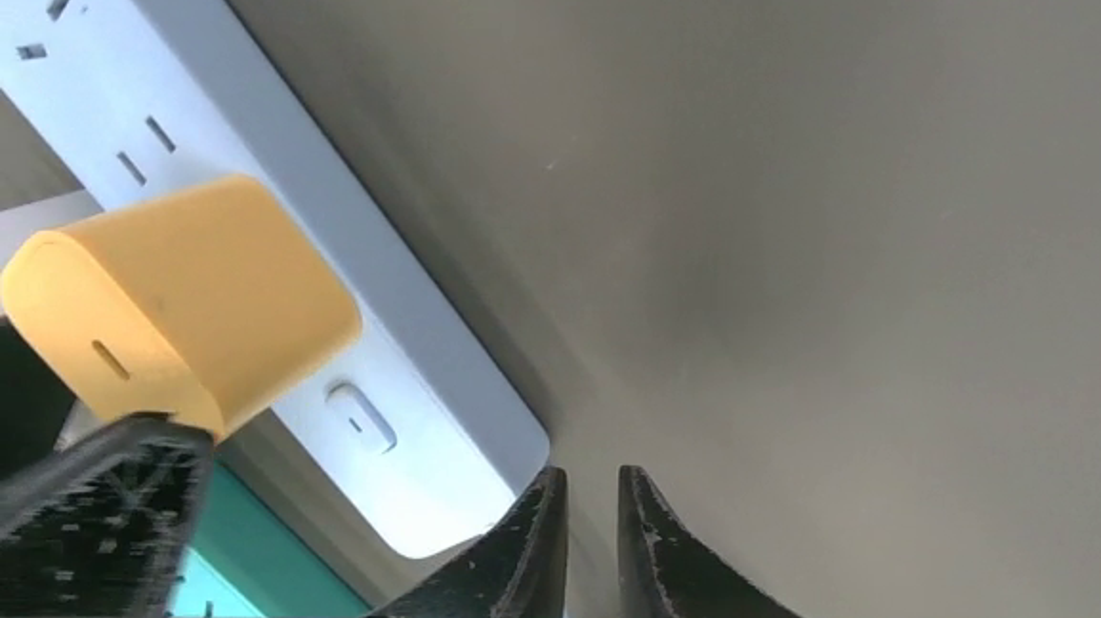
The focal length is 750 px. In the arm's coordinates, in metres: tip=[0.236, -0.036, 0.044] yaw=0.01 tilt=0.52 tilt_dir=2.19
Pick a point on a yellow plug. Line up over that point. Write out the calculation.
Yellow plug: pixel (187, 304)
Going straight down, the gripper lands at: (638, 403)
Gap right in the image ≈ -0.062 m
Gap up in the image ≈ 0.040 m
Image right, in the arm's axes = (cos(yaw), sin(yaw)) = (cos(0.01), sin(0.01)) = (1.000, 0.010)
Image up, in the arm's axes = (-sin(yaw), cos(yaw)) = (-0.010, 1.000)
Move = gap right × image right + gap up × image up = -0.062 × (1.000, 0.010) + 0.040 × (-0.010, 1.000) = (-0.062, 0.039) m
New position = tip + move = (0.236, -0.036) + (-0.062, 0.039) = (0.174, 0.003) m
Length of the move = √((-0.062)² + 0.039²) = 0.073 m
Lined up already (within 0.02 m)? 0.073 ≥ 0.02, so no
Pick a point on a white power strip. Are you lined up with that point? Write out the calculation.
White power strip: pixel (128, 61)
Going straight down, the gripper lands at: (638, 403)
Gap right in the image ≈ -0.097 m
Gap up in the image ≈ 0.075 m
Image right, in the arm's axes = (cos(yaw), sin(yaw)) = (cos(0.01), sin(0.01)) = (1.000, 0.010)
Image up, in the arm's axes = (-sin(yaw), cos(yaw)) = (-0.010, 1.000)
Move = gap right × image right + gap up × image up = -0.097 × (1.000, 0.010) + 0.075 × (-0.010, 1.000) = (-0.098, 0.074) m
New position = tip + move = (0.236, -0.036) + (-0.098, 0.074) = (0.138, 0.038) m
Length of the move = √((-0.098)² + 0.074²) = 0.123 m
Lined up (within 0.02 m)? 0.123 ≥ 0.02, so no
